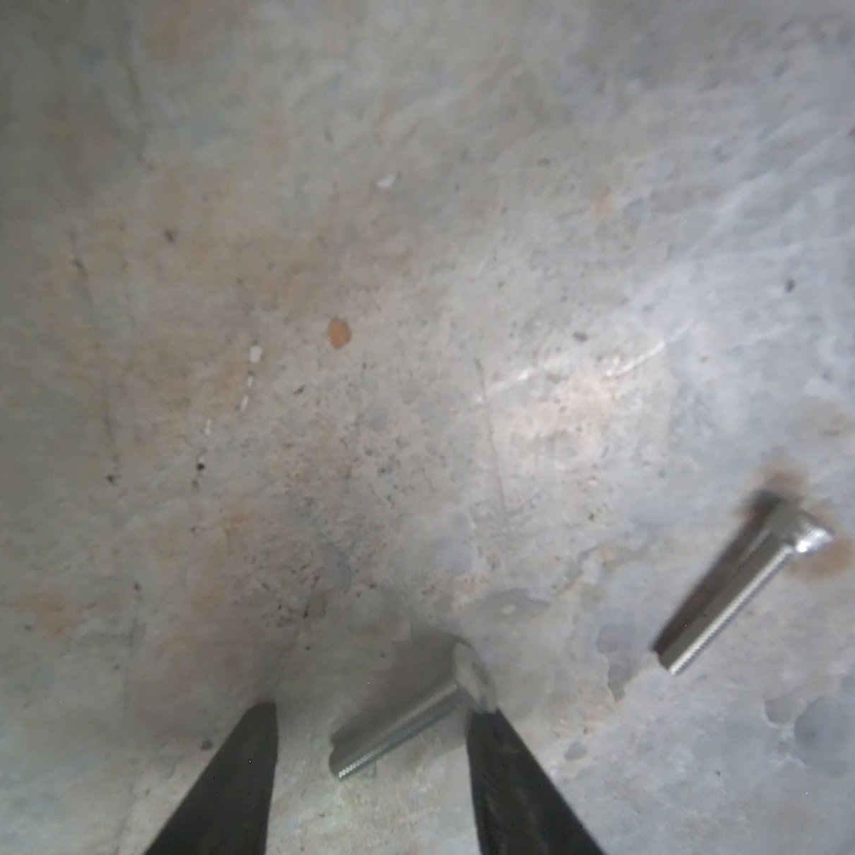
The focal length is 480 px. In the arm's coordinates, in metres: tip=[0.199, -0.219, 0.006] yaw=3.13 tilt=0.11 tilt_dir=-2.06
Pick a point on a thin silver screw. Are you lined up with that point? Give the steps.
Thin silver screw: at (405, 721)
Spot straight below the gripper: (375, 723)
Error right in the image: about 0.006 m
Error up in the image: about 0.000 m
Image right, in the arm's axes = (cos(yaw), sin(yaw)) = (cos(3.13), sin(3.13)) = (-1.000, 0.012)
Image up, in the arm's axes = (-sin(yaw), cos(yaw)) = (-0.012, -1.000)
Move = error right * image right + error up * image up = 0.006 * (-1.000, 0.012) + 0.000 * (-0.012, -1.000) = (-0.006, 0.000) m
New position = tip + move = (0.199, -0.219) + (-0.006, 0.000) = (0.193, -0.219) m
Length of the move = sqrt((-0.006)^2 + 0.000^2) = 0.006 m
Lined up (within 0.02 m)? 0.006 < 0.02, so yes
